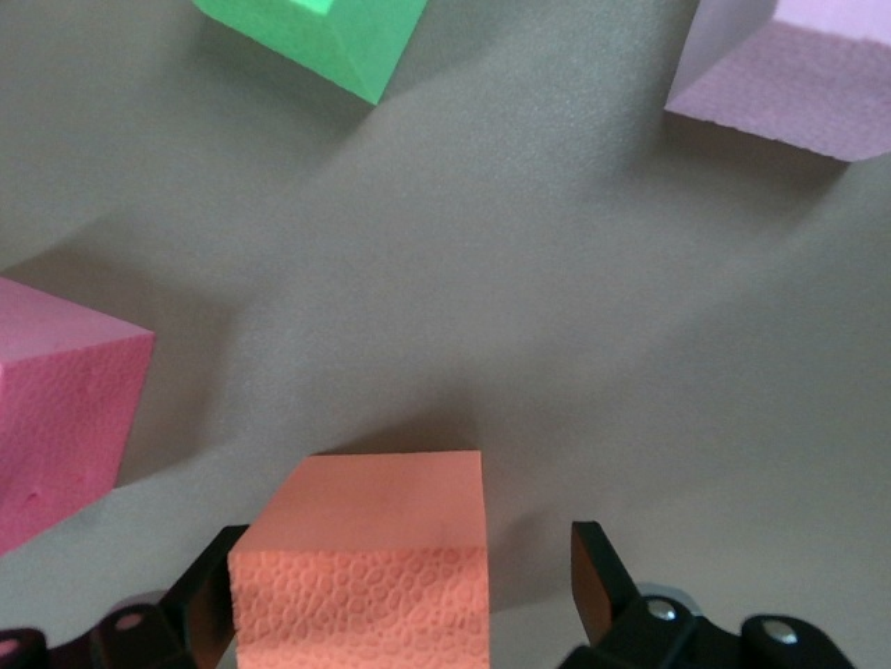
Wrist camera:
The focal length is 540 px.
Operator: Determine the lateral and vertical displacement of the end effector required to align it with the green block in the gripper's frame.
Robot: 1.2 cm left, 13.2 cm up
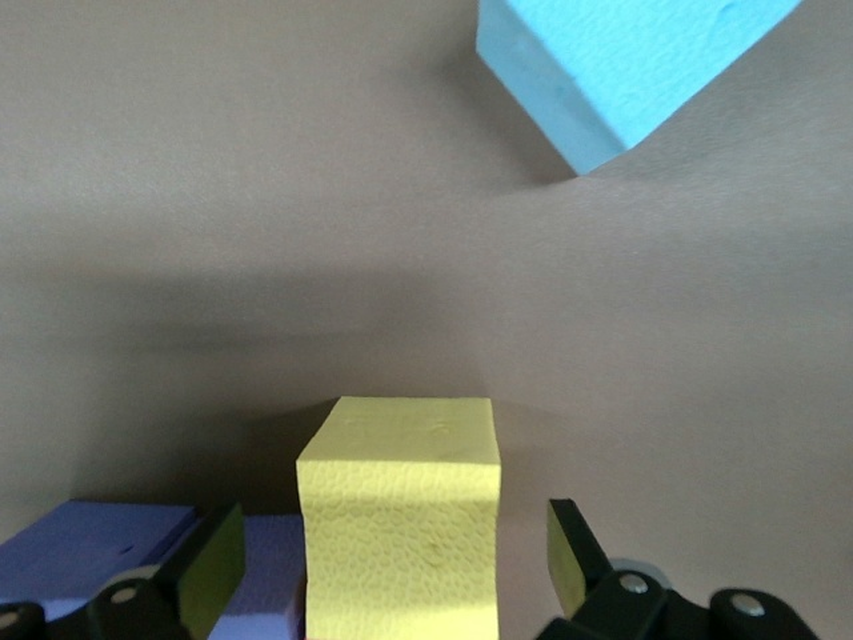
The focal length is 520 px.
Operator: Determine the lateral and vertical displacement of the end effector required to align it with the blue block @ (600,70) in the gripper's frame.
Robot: 5.3 cm right, 12.6 cm up
